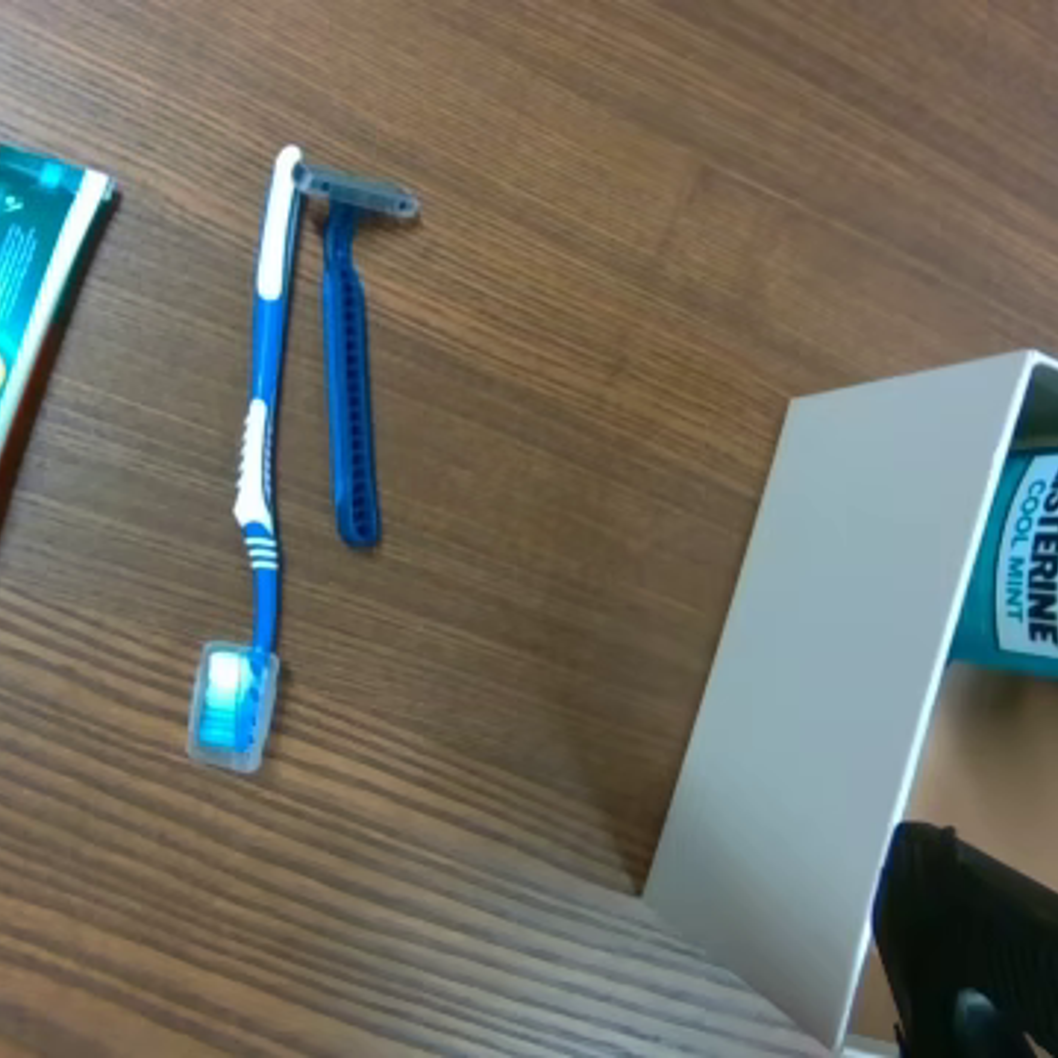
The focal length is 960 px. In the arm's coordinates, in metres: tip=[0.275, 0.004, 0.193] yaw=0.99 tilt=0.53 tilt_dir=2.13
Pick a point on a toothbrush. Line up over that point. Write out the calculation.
Toothbrush: pixel (236, 680)
Going straight down, the gripper lands at: (265, 658)
Offset right in the image ≈ -0.009 m
Offset up in the image ≈ -0.006 m
Image right, in the arm's axes = (cos(yaw), sin(yaw)) = (cos(0.99), sin(0.99)) = (0.549, 0.836)
Image up, in the arm's axes = (-sin(yaw), cos(yaw)) = (-0.836, 0.549)
Move = offset right × image right + offset up × image up = -0.009 × (0.549, 0.836) + (-0.006) × (-0.836, 0.549) = (0.000, -0.011) m
Goal = tip + move = (0.275, 0.004) + (0.000, -0.011) = (0.275, -0.007) m
Distance to move = √(0.000² + (-0.011)²) = 0.011 m
Lined up to begin with (within 0.02 m)? 0.011 < 0.02, so yes
